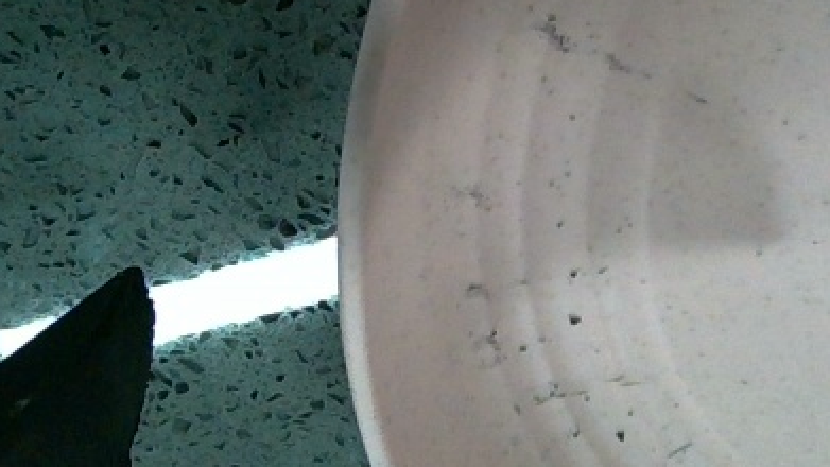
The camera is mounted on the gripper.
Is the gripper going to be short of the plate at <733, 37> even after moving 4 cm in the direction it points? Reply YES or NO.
NO
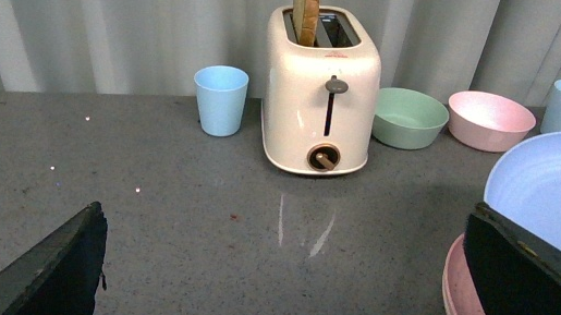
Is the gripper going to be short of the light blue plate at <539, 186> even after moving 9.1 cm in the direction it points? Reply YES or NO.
YES
